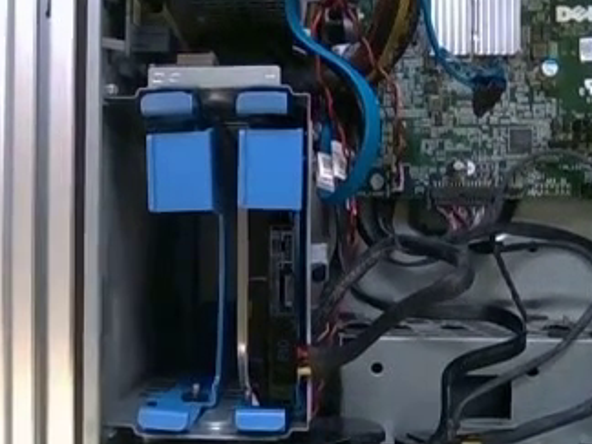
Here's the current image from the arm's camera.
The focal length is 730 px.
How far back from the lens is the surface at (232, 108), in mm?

Roughly 245 millimeters from the viewpoint.

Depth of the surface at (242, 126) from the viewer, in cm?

Looks like 24.8 centimeters.

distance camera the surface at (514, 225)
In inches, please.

14.7 inches or so.

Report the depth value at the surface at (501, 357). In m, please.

Maybe 0.285 meters.

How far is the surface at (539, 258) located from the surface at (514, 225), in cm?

My estimate is 2.7 centimeters.

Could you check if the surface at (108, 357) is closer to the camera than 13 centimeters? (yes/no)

No.

